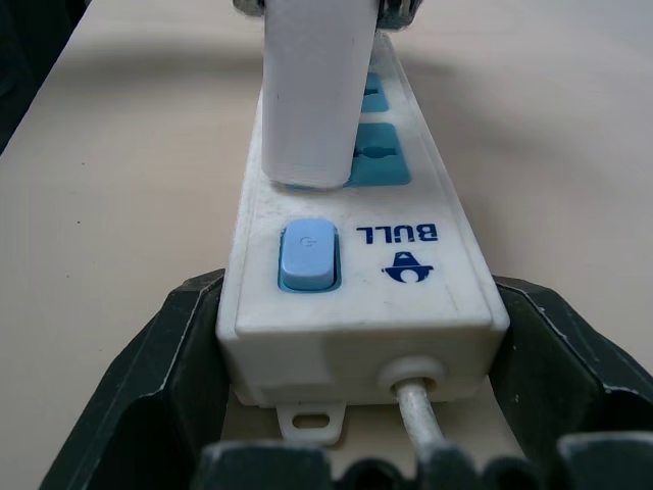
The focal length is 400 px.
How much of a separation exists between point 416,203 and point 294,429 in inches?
2.28

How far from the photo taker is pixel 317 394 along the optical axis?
8.4 centimetres

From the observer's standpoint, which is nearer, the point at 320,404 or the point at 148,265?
the point at 320,404

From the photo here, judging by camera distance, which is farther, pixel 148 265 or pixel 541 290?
pixel 148 265

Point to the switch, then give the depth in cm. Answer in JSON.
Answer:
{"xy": [307, 256], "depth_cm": 7.9}

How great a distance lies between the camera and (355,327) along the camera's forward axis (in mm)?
72

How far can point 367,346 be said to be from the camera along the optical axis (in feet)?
0.24

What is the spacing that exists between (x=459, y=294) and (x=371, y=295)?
1.6 centimetres

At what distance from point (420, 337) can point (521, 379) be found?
20mm

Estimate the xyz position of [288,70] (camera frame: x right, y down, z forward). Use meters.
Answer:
(-0.007, -0.035, 0.081)

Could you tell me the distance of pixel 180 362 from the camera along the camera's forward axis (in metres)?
0.06

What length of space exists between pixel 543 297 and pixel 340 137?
5.4 centimetres

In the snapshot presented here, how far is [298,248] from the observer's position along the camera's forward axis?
0.263 ft

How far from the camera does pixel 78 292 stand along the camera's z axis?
11.7cm

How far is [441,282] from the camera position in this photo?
0.08 metres

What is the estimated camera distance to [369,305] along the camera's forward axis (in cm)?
7.5

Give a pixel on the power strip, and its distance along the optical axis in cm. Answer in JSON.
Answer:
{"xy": [361, 266], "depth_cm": 8.2}

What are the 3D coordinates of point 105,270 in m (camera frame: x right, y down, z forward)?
(-0.067, 0.008, 0.124)

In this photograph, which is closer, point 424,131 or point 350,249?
point 350,249
